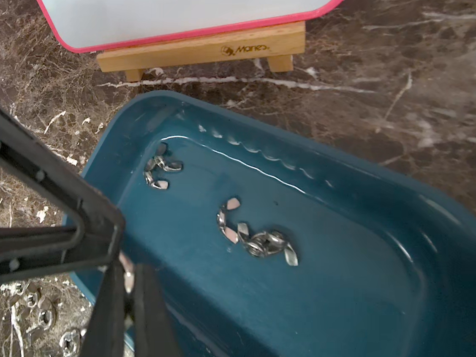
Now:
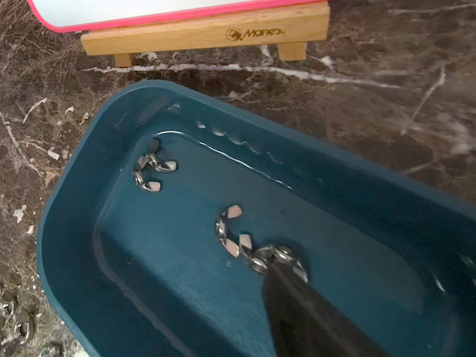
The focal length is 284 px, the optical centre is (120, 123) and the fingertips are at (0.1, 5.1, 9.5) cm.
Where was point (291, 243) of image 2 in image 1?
[282, 229]
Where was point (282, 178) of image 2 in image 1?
[274, 173]
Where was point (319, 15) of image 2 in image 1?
[296, 33]
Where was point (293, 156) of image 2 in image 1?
[283, 153]
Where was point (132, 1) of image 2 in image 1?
[140, 24]
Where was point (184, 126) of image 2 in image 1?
[188, 131]
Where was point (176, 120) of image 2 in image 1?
[181, 126]
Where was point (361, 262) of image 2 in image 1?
[343, 242]
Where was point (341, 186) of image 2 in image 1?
[325, 177]
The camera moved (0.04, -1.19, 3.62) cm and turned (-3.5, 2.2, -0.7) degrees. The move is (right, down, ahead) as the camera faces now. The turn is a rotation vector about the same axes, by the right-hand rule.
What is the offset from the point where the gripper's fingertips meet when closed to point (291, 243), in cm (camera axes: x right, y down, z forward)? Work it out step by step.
In image 1: (282, 229)
Lens distortion: small
Without the rotation = (282, 229) rotated by (3.5, -2.2, 0.7) degrees = (264, 210)
Disparity in y = 210 - 243 = -33 px
Pixels from centre = 210 - 123 = 87 px
Depth = (focal length · move down - pixels from centre · move ahead) / disparity = (284 · (-1.19) - 87 · 3.62) / (-33) = (-337.96 - 314.94) / (-33) = -652.9 / (-33) = 19.8 cm
Right of the camera ≈ 11.9 cm
Down from the camera ≈ 7.8 cm
Offset = (right, down, depth) - fingertips = (11.9, 7.8, 19.8) - (0.1, 5.1, 9.5) = (11.8, 2.7, 10.3) cm
Would closing now pinch that exact spot? no
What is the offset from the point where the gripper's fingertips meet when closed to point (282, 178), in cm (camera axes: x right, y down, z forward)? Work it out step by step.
In image 1: (274, 173)
Lens distortion: small
Without the rotation = (274, 173) rotated by (3.5, -2.2, 0.7) degrees = (258, 156)
Disparity in x = 258 - 282 = -24 px
Pixels from centre = 258 - 120 = 138 px
Depth = (focal length · move right - pixels from centre · move ahead) / disparity = (284 · 0.04 - 138 · 3.62) / (-24) = (11.36 - 499.56) / (-24) = -488.2 / (-24) = 20.3 cm
Right of the camera ≈ 11.6 cm
Down from the camera ≈ 3.7 cm
Offset = (right, down, depth) - fingertips = (11.6, 3.7, 20.3) - (0.1, 5.1, 9.5) = (11.5, -1.4, 10.8) cm
Would closing now pinch that exact spot? no
